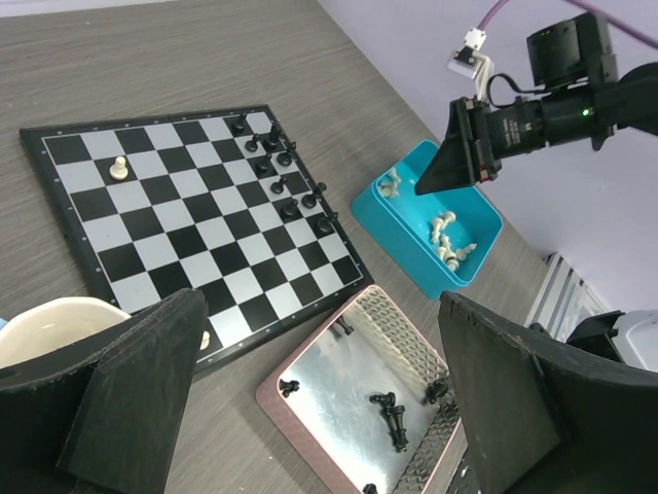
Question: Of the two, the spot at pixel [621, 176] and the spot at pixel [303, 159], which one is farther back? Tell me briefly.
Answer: The spot at pixel [621, 176] is the more distant one.

